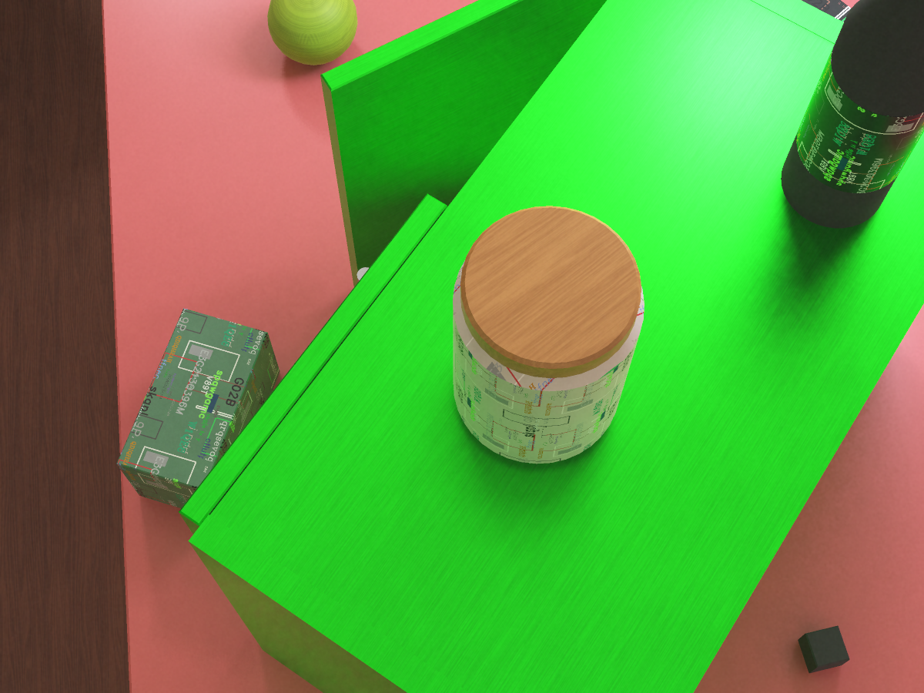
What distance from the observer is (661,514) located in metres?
0.707

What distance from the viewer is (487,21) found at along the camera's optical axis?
32.97 inches

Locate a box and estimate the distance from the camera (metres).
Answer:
[196,405], 0.963 metres

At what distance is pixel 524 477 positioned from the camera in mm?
715

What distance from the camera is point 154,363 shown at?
105.8cm

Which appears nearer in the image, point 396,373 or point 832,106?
point 832,106

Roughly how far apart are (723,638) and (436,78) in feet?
1.289

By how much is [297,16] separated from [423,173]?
23.9 centimetres

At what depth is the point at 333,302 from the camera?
1.079 m

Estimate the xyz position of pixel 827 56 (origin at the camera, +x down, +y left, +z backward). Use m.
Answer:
(-0.176, -0.221, -0.821)

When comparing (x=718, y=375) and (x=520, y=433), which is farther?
(x=718, y=375)

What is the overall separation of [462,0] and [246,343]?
404 mm

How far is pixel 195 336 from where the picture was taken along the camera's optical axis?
98.4cm

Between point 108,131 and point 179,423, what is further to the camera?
point 108,131

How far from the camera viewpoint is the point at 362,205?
0.949 meters

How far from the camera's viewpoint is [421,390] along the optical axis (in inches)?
28.91

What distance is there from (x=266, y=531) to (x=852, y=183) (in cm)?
36.2

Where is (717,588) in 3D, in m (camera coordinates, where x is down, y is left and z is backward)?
(0.123, -0.130, -0.692)
